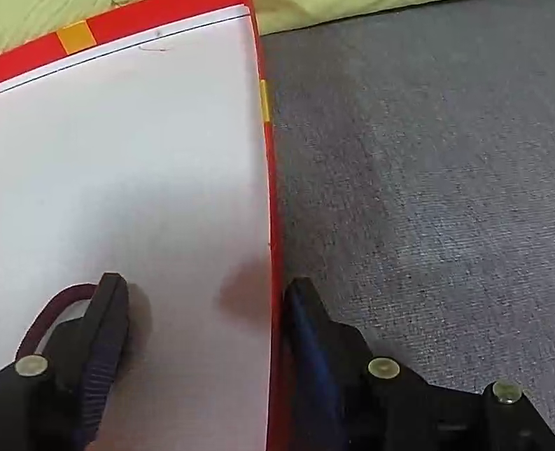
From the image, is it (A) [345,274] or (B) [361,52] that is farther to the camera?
(B) [361,52]

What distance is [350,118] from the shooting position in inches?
7.90

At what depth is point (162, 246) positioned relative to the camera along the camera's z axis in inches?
6.63

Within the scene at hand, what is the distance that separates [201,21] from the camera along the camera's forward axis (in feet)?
0.82

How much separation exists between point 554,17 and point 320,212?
0.719 ft

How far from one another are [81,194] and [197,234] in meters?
0.07

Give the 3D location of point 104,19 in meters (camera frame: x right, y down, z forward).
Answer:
(-0.111, -0.135, 0.244)

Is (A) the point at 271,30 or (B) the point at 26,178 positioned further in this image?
(A) the point at 271,30

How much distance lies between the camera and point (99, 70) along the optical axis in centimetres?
25.1

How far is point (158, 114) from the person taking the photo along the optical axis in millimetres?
213

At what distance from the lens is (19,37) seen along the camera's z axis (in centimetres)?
24.4

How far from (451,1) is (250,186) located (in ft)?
0.65

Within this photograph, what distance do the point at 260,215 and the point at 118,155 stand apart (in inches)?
3.36

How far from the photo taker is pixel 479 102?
0.635 ft

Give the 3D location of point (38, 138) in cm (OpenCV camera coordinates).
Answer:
(-14.3, -5.1, 22.6)

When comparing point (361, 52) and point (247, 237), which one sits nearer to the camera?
point (247, 237)

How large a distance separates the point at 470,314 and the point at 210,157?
0.417 feet

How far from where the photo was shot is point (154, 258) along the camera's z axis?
16.6 cm

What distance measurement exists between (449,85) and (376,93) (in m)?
0.04

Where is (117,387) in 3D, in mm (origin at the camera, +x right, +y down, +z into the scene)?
(-54, 60, 139)

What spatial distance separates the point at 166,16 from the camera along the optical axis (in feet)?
0.81

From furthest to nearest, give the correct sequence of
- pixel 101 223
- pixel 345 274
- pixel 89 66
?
pixel 89 66
pixel 101 223
pixel 345 274

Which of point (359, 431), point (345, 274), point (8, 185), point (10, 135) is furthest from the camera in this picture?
point (10, 135)
